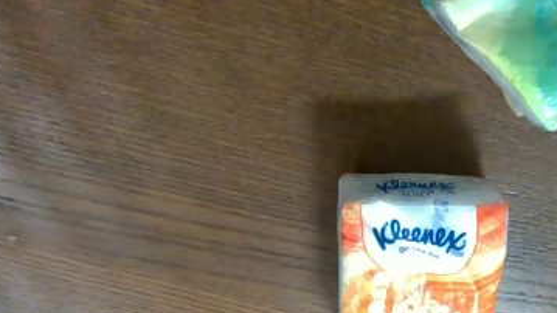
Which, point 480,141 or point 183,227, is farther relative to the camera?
point 183,227

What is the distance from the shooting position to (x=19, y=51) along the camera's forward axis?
0.576 feet

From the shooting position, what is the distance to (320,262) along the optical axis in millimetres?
193

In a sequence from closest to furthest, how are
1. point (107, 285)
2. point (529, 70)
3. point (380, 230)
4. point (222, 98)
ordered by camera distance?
point (529, 70), point (380, 230), point (222, 98), point (107, 285)

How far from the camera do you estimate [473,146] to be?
17.2 cm

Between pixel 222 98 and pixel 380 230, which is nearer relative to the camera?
pixel 380 230

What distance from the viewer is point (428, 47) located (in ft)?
0.53

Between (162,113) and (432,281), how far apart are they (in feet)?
0.35

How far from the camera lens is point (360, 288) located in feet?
0.53

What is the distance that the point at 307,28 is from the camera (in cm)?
16.4

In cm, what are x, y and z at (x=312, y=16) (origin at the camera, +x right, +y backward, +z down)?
(1.1, -16.3, -4.5)

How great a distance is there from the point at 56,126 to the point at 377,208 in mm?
116

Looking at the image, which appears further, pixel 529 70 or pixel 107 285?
pixel 107 285

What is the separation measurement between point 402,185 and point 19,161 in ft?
0.45

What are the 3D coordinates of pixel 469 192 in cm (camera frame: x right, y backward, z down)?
(6.1, -15.6, 1.2)

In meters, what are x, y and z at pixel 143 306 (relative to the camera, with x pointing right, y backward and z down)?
(-0.054, -0.206, 0.061)

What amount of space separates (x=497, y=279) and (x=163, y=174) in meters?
0.12

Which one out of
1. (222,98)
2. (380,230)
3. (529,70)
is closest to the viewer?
(529,70)

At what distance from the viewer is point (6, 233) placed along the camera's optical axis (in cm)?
20.0

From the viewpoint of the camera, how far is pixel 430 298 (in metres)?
0.16

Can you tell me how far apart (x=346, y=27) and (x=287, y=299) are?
0.11 metres

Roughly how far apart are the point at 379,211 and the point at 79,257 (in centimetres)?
12.1

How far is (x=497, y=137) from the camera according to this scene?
170mm
